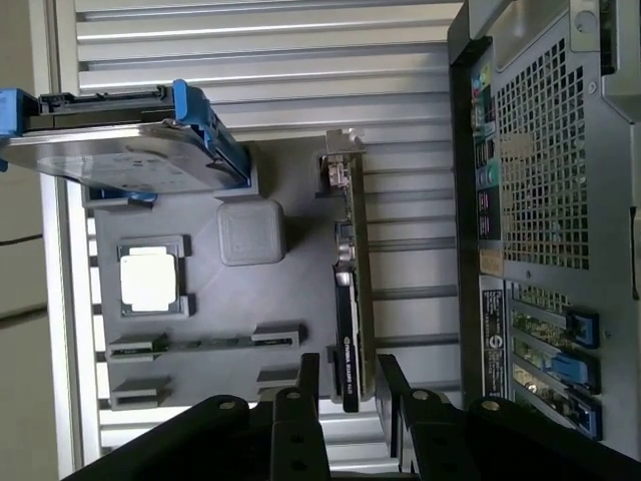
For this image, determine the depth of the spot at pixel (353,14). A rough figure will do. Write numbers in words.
thirteen inches

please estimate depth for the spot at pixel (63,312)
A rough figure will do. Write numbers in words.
thirteen inches

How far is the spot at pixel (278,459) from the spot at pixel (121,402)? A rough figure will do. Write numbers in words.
eleven inches

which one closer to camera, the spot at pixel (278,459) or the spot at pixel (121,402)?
the spot at pixel (278,459)

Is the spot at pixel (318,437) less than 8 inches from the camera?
yes

